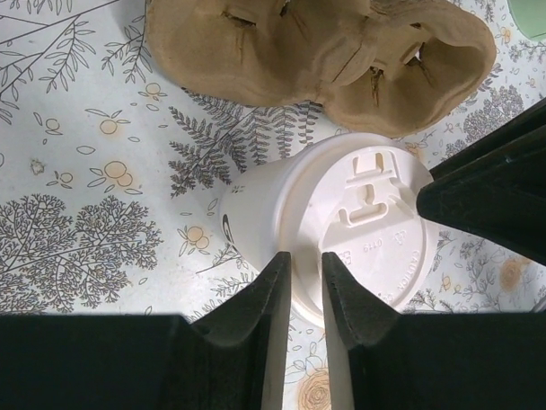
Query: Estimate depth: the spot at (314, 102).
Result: 11.1 inches
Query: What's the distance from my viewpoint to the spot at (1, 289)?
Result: 8.3 inches
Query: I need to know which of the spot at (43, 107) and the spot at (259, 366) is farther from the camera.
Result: the spot at (43, 107)
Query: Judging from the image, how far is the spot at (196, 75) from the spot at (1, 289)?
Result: 6.0 inches
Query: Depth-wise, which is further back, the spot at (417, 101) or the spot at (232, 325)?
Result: the spot at (417, 101)
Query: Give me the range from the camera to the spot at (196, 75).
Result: 9.0 inches
